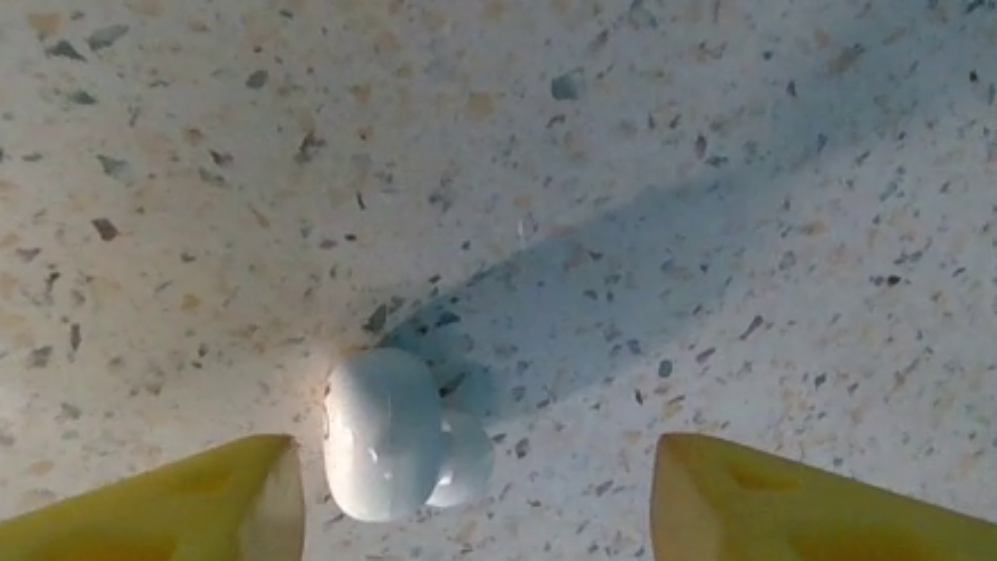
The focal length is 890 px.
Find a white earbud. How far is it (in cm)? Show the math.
Position in the image: (403, 453)
Edge pixels: (384, 351), (419, 506)
Size in pixels = √((419 − 384)² + (506 − 351)²) = 159 px
Real size ≈ 1.9 cm
Depth = focal length × real size ÷ size in pixels = 890 × 1.9 ÷ 159 = 10.6 cm
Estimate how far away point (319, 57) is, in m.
0.096
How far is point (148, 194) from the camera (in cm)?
9.5
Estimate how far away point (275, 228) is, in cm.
10.2
